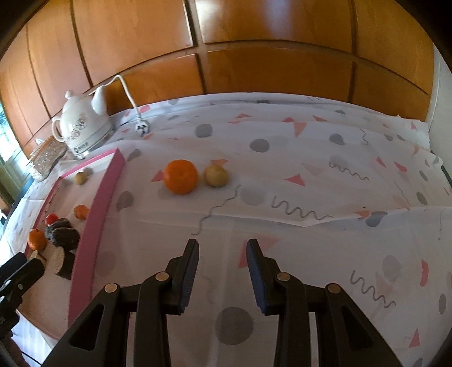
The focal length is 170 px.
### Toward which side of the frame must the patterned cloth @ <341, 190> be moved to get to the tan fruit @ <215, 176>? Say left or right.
Left

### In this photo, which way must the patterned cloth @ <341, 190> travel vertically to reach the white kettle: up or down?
Up

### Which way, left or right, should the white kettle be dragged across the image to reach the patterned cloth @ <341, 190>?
Right

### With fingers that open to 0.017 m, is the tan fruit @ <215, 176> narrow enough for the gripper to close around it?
No

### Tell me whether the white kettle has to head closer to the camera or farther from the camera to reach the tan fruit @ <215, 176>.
Closer

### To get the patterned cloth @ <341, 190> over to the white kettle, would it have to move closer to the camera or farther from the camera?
Farther

